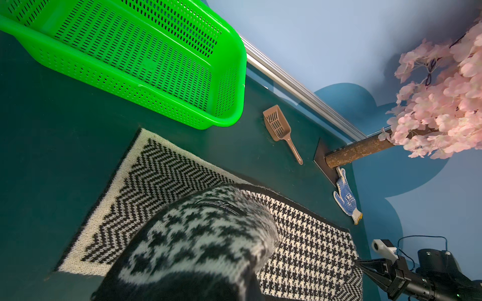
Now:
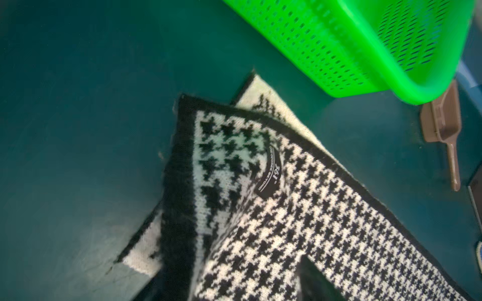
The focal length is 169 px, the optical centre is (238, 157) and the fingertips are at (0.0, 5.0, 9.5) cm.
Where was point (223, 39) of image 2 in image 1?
[115, 112]
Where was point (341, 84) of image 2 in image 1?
[196, 123]
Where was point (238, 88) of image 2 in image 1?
[132, 138]
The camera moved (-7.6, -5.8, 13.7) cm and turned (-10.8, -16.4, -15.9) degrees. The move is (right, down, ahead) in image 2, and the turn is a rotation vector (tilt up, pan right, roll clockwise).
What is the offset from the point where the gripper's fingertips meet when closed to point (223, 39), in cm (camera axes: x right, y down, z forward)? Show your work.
Match in image 1: (115, 112)
Lens distortion: small
Corrected for the turn = (115, 112) rotated by (10.8, 16.4, 15.9) degrees = (190, 60)
Disparity in x = 190 - 223 = -33 px
Pixels from centre = 190 - 238 = -48 px
Depth = (focal length * move right - pixels from centre * move ahead) / disparity = (169 * (-7.6) - (-48) * 13.7) / (-33) = (-1284.4 - (-657.6)) / (-33) = -626.8 / (-33) = 19.0 cm
Right of the camera: about -1.7 cm
Down from the camera: about -12.5 cm
Offset = (right, down, depth) - fingertips = (-1.7, -12.5, 19.0) - (0.0, 5.0, 9.5) = (-1.7, -17.5, 9.5) cm
Between the fingers? no
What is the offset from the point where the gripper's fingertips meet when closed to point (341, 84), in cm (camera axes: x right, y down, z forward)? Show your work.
Match in image 1: (196, 123)
Lens distortion: small
Corrected for the turn = (196, 123) rotated by (10.8, 16.4, 15.9) degrees = (260, 85)
Disparity in x = 260 - 341 = -81 px
Pixels from centre = 260 - 238 = 22 px
Depth = (focal length * move right - pixels from centre * move ahead) / disparity = (169 * (-7.6) - 22 * 13.7) / (-81) = (-1284.4 - 301.4) / (-81) = -1585.8 / (-81) = 19.6 cm
Right of the camera: about 12.0 cm
Down from the camera: about -7.9 cm
Offset = (right, down, depth) - fingertips = (12.0, -7.9, 19.6) - (0.0, 5.0, 9.5) = (12.0, -12.9, 10.1) cm
Between the fingers? no
